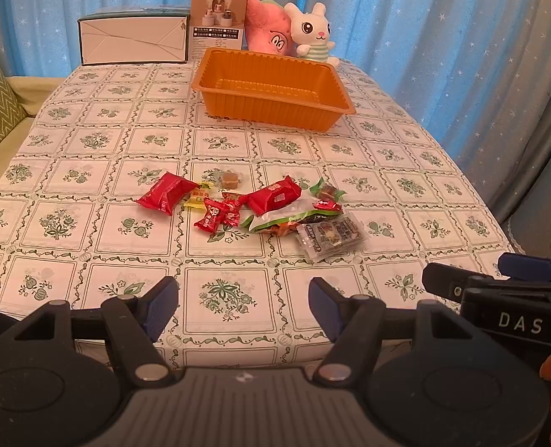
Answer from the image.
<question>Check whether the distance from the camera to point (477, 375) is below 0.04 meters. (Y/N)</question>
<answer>N</answer>
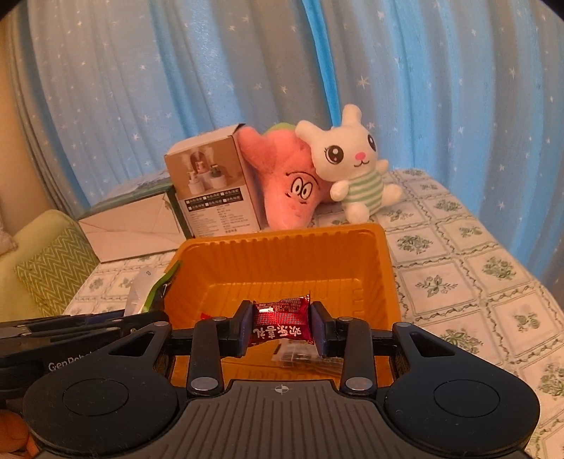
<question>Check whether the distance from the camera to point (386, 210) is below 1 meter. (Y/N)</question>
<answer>Y</answer>
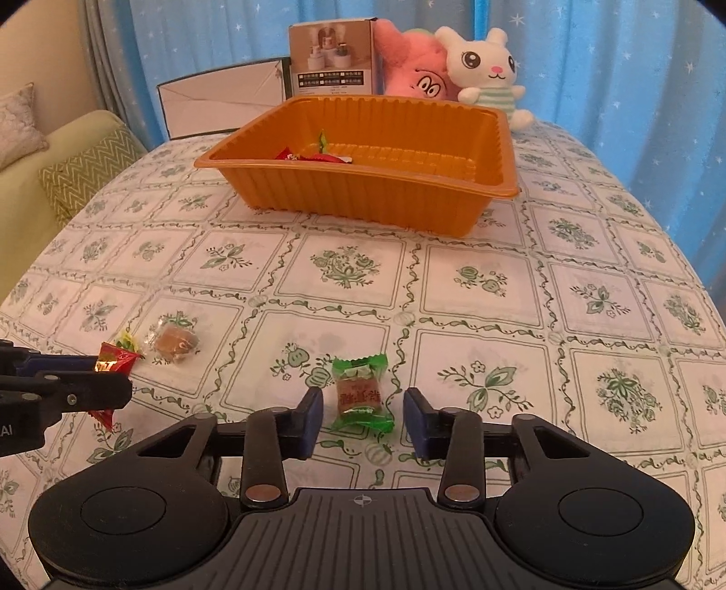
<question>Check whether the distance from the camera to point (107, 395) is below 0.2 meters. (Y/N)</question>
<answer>Y</answer>
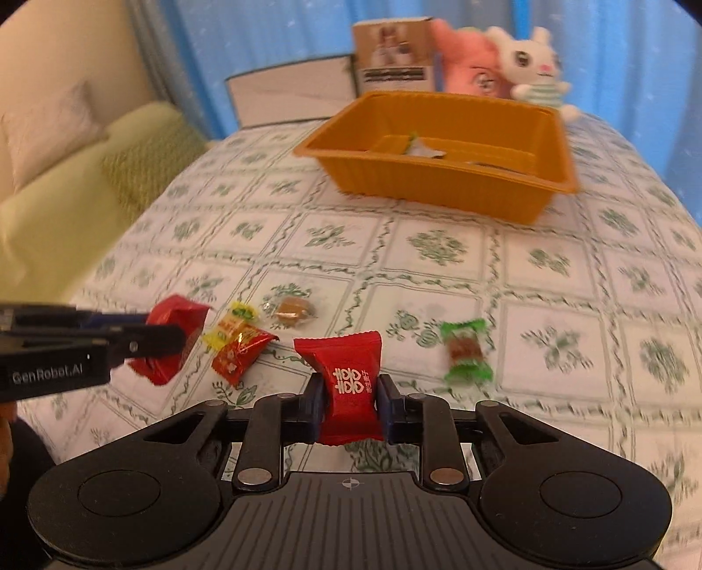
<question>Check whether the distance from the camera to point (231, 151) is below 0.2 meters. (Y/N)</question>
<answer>N</answer>
